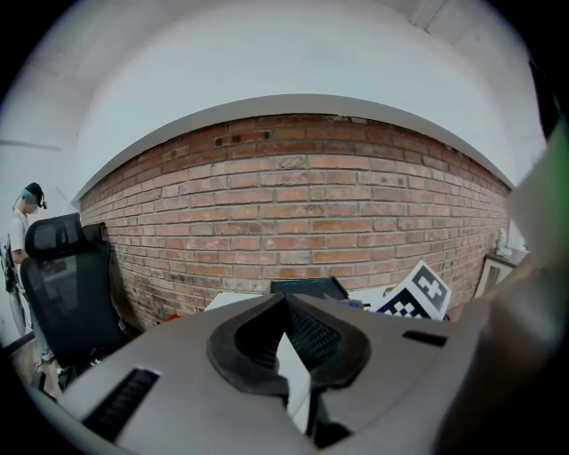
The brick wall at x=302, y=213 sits 18.6 inches from the camera.
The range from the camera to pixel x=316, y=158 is 17.6 inches.
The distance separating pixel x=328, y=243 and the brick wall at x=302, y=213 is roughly 5.8 inches.
